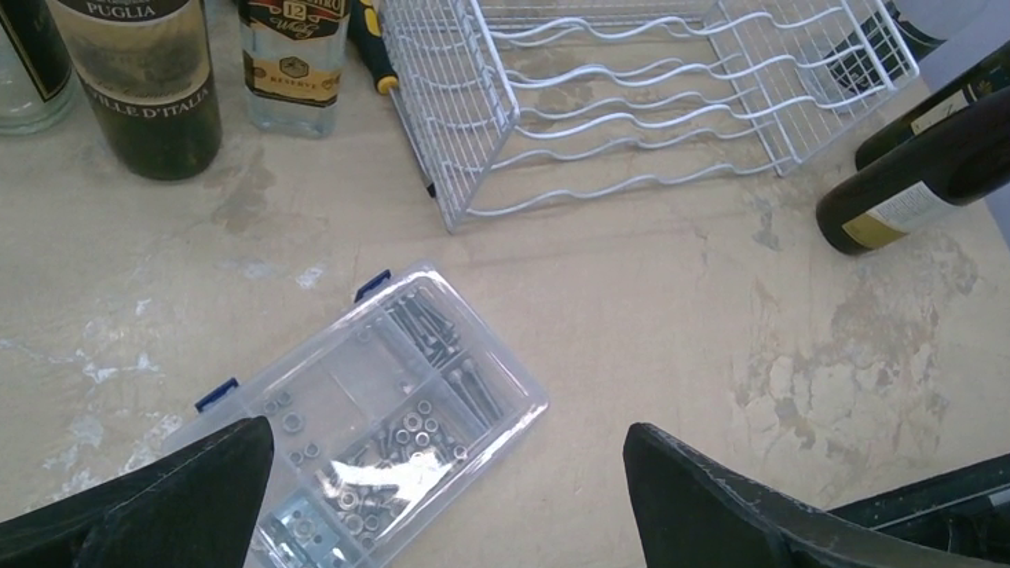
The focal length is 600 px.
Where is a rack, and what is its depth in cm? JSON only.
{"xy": [681, 90], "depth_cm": 59.4}
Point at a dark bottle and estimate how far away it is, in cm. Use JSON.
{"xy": [139, 44], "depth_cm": 29.4}
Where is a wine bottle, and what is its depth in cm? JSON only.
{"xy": [981, 147], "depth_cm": 46.4}
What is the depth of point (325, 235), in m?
0.43
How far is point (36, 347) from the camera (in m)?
0.36
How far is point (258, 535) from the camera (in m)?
0.35
